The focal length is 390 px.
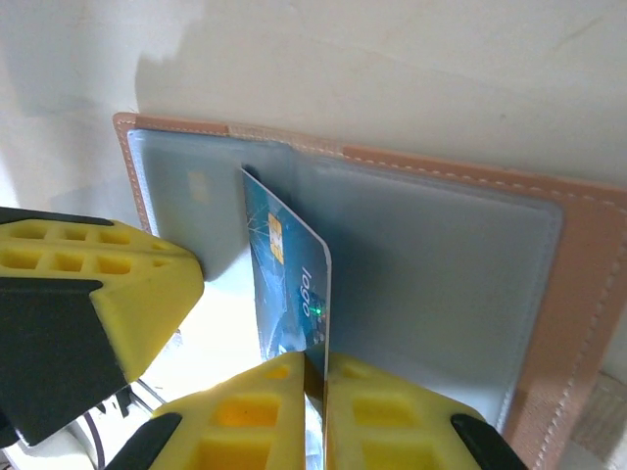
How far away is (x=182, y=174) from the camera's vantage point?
122mm

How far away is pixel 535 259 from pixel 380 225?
3.2cm

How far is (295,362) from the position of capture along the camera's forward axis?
84 mm

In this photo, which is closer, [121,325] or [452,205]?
[452,205]

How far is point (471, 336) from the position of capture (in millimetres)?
85

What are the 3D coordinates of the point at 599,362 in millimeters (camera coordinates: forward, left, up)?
(70, -53, -24)

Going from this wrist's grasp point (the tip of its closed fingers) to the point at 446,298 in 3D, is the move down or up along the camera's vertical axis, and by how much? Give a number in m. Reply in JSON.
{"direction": "up", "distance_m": 0.020}

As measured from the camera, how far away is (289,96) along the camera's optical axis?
98 millimetres

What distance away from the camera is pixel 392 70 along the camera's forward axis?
3.12 inches

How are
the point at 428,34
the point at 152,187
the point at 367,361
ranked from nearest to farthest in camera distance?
the point at 428,34 < the point at 367,361 < the point at 152,187

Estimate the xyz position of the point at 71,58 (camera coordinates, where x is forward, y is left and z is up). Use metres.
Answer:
(0.156, 0.098, 0.072)

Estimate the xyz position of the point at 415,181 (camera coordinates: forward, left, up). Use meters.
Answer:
(0.080, -0.022, 0.011)

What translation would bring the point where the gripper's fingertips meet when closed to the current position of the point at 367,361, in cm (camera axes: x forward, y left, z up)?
(1.3, -1.4, -0.2)

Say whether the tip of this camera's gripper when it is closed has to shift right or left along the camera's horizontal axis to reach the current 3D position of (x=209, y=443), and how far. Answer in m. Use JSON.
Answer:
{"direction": "left", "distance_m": 0.017}

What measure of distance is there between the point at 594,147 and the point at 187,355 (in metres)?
0.187

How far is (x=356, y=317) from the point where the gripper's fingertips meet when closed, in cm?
1.9

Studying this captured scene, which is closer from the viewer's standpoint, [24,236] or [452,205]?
[452,205]

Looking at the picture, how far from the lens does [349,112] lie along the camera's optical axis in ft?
0.292

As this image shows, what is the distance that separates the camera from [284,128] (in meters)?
0.103

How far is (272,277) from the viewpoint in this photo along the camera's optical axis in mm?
106

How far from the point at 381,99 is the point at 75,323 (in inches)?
3.79

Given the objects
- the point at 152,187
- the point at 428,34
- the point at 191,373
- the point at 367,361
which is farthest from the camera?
the point at 191,373

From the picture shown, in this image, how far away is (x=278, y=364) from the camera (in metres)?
0.082

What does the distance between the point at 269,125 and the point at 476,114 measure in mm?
54

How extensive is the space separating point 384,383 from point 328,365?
1.4cm

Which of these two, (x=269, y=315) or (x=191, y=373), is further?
(x=191, y=373)

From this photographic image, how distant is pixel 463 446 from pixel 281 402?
3.0 centimetres
